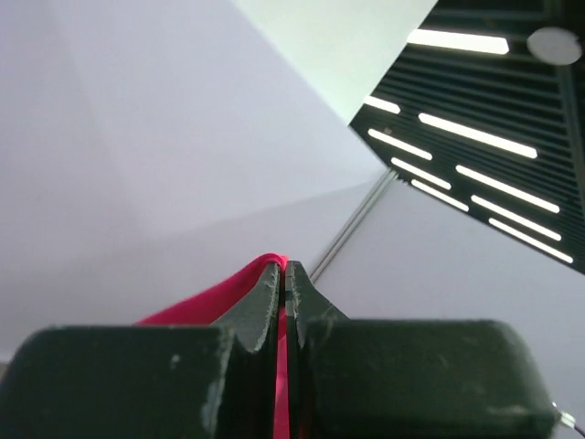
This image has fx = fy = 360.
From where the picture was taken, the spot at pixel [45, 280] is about 31 inches away.
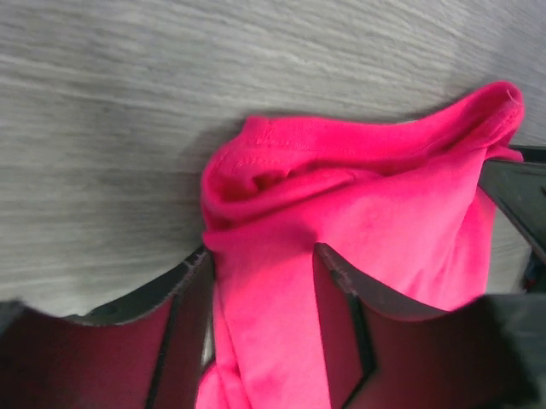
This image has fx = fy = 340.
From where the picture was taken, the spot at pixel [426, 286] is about 8 inches away.
